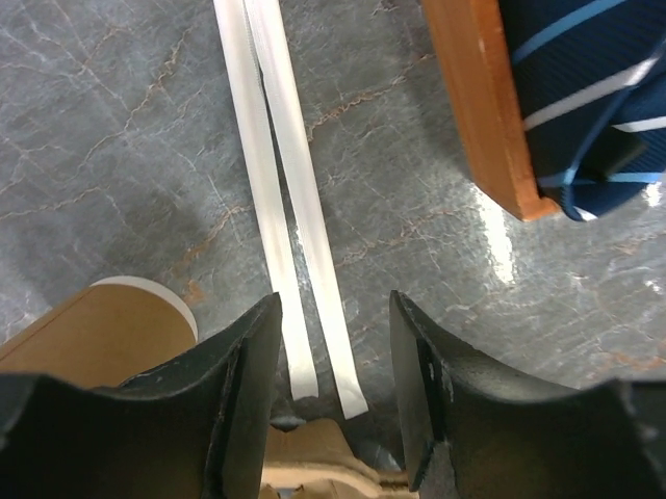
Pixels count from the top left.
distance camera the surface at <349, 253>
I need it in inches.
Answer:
7.6 in
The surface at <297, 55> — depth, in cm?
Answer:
15.5 cm
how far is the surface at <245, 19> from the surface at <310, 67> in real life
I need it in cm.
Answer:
2.8 cm
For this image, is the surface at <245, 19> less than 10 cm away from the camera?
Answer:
no
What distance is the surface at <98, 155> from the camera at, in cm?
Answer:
16.7 cm
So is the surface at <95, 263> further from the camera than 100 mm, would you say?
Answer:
yes
